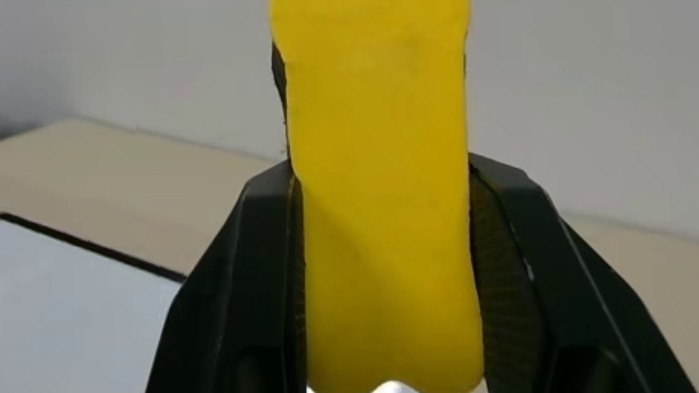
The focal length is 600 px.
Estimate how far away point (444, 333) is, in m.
0.079
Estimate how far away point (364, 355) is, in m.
0.078
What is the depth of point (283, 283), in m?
0.065
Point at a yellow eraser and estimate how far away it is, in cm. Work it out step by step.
Position in the image: (370, 43)
Opposite edges: (301, 184), (467, 178)
Size in pixels = √((467 − 301)² + (184 − 178)²) = 166 px
True size ≈ 2.4 cm
Depth = focal length × true size ÷ size in pixels = 600 × 2.4 ÷ 166 = 8.7 cm
